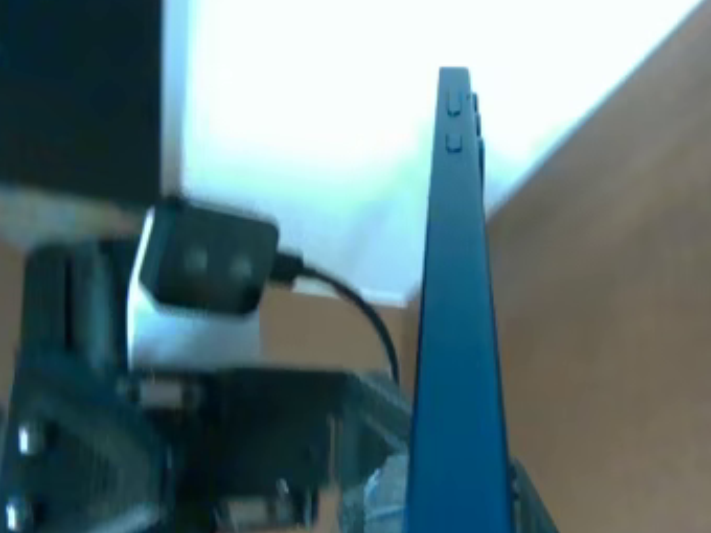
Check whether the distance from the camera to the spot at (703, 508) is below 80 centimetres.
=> Yes
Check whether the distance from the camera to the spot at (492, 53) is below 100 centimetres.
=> Yes
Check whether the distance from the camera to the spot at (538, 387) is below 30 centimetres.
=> No
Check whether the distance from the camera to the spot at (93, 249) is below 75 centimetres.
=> Yes
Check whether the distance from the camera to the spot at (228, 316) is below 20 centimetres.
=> No
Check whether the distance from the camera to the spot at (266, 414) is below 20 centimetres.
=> No
